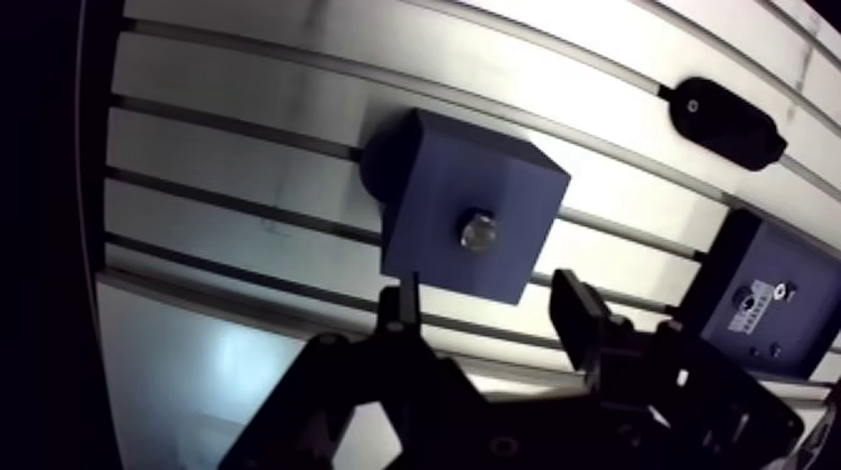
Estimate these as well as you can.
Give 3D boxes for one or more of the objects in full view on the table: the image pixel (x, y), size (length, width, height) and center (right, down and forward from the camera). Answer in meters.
- black inline switch: [705, 113], [0.085, 0.043, 0.037], [0.204, -0.074, 0.265] m

